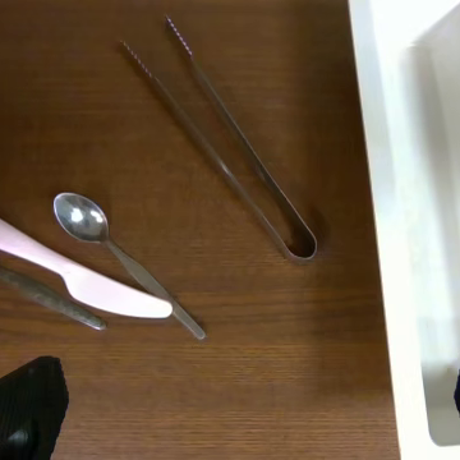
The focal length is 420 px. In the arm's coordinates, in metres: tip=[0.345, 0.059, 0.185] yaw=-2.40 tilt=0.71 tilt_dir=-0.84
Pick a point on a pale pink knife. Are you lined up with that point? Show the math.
Pale pink knife: at (93, 289)
Going straight down, the gripper lands at: (259, 351)
Error right in the picture: about -0.115 m
Error up in the picture: about 0.040 m
Picture right, in the arm's axes = (cos(yaw), sin(yaw)) = (cos(-2.40), sin(-2.40)) = (-0.737, -0.675)
Picture up, in the arm's axes = (-sin(yaw), cos(yaw)) = (0.675, -0.737)
Move = error right * picture right + error up * picture up = -0.115 * (-0.737, -0.675) + 0.040 * (0.675, -0.737) = (0.112, 0.048) m
Goal = tip + move = (0.345, 0.059) + (0.112, 0.048) = (0.457, 0.107) m
Distance to move = sqrt(0.112^2 + 0.048^2) = 0.122 m
Lined up (within 0.02 m)? 0.122 >= 0.02, so no
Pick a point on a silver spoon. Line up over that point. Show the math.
Silver spoon: at (79, 215)
Going straight down, the gripper lands at: (259, 351)
Error right in the picture: about -0.124 m
Error up in the picture: about 0.089 m
Picture right, in the arm's axes = (cos(yaw), sin(yaw)) = (cos(-2.40), sin(-2.40)) = (-0.737, -0.675)
Picture up, in the arm's axes = (-sin(yaw), cos(yaw)) = (0.675, -0.737)
Move = error right * picture right + error up * picture up = -0.124 * (-0.737, -0.675) + 0.089 * (0.675, -0.737) = (0.151, 0.018) m
Goal = tip + move = (0.345, 0.059) + (0.151, 0.018) = (0.496, 0.077) m
Distance to move = sqrt(0.151^2 + 0.018^2) = 0.152 m
Lined up already (within 0.02 m)? 0.152 >= 0.02, so no
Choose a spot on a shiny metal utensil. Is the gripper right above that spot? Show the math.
Shiny metal utensil: at (298, 251)
Going straight down, the gripper lands at: (259, 351)
Error right in the picture: about 0.027 m
Error up in the picture: about 0.070 m
Picture right, in the arm's axes = (cos(yaw), sin(yaw)) = (cos(-2.40), sin(-2.40)) = (-0.737, -0.675)
Picture up, in the arm's axes = (-sin(yaw), cos(yaw)) = (0.675, -0.737)
Move = error right * picture right + error up * picture up = 0.027 * (-0.737, -0.675) + 0.070 * (0.675, -0.737) = (0.027, -0.070) m
Goal = tip + move = (0.345, 0.059) + (0.027, -0.070) = (0.372, -0.011) m
Distance to move = sqrt(0.027^2 + (-0.070)^2) = 0.075 m
Lined up (within 0.02 m)? 0.075 >= 0.02, so no
